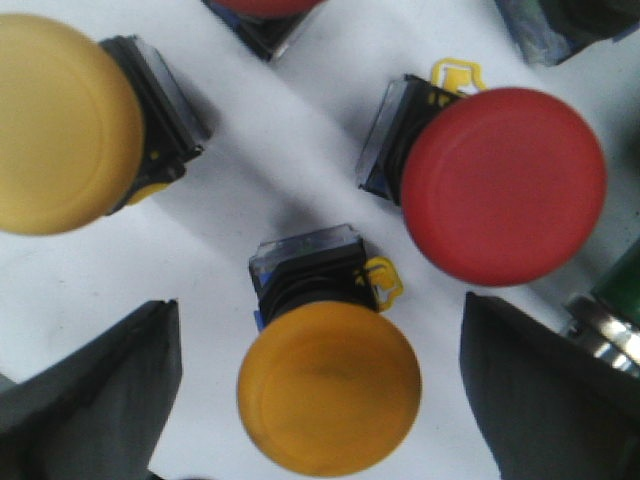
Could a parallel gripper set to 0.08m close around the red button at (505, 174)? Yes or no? Yes
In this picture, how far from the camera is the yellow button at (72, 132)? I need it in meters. ~0.08m
